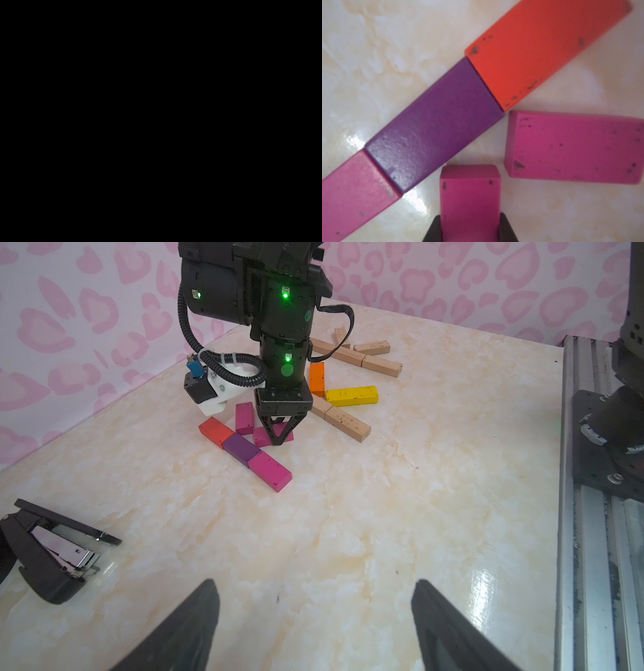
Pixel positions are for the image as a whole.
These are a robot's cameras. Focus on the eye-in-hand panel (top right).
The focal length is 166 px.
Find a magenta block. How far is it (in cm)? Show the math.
Position in the image: (576, 148)
Edges: (578, 181), (581, 114)
Apparent size = √((581 - 578)² + (181 - 114)²) = 67 px
Actual size ≈ 3.0 cm
Depth = focal length × actual size / apparent size = 166 × 3.0 / 67 = 7.4 cm
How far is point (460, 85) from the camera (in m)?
0.070
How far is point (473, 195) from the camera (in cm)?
7.8
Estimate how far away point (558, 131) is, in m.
0.073
